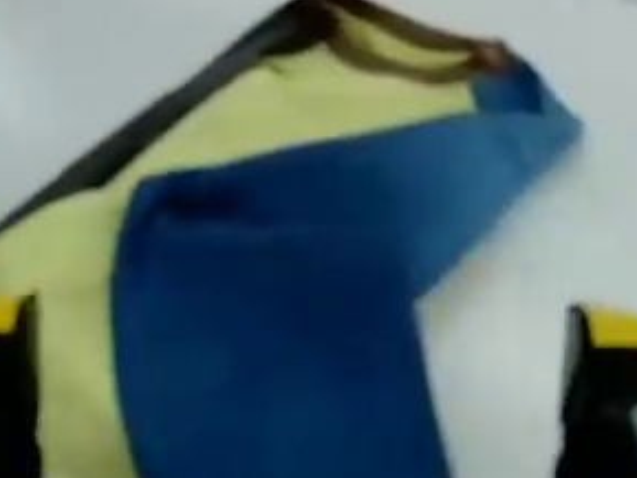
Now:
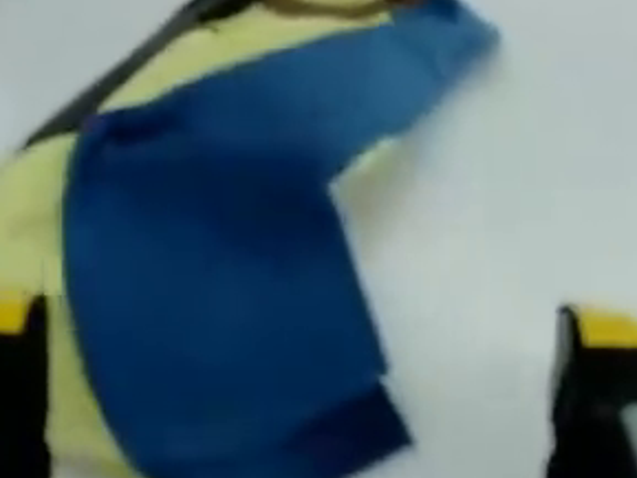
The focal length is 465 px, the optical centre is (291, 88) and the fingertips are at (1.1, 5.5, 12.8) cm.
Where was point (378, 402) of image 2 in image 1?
out of view
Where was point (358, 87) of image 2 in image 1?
[440, 173]
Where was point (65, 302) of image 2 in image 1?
[111, 381]
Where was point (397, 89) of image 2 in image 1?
[480, 178]
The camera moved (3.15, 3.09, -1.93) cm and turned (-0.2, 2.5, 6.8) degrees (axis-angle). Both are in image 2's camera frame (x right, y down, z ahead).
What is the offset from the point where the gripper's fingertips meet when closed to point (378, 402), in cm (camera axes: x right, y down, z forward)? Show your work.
Same point in image 1: out of view, so can't triangulate
Depth ≈ 11.9 cm
Right of the camera ≈ 2.7 cm
Down from the camera ≈ 9.8 cm
From the fingertips = (right, down, depth) − fingertips = (2.7, 9.8, 11.9) − (1.1, 5.5, 12.8) = (1.6, 4.3, -0.9) cm
If I closed now, would that point be between the fingertips? no
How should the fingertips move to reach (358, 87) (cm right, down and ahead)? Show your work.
Same point in image 1: (440, 173)
Lens distortion: too large to triangulate
Depth ≈ 19.5 cm
Right of the camera = (x − centre x) × depth / focal length = (358 − 291) × 19.5 / 465 = 2.8 cm
Down from the camera = (y − centre y) × depth / focal length = (87 − 88) × 19.5 / 465 = 0.0 cm
From the fingertips = (right, down, depth) − fingertips = (2.8, 0.0, 19.5) − (1.1, 5.5, 12.8) = (1.7, -5.5, 6.7) cm
If I closed now, would that point be between the fingertips? no
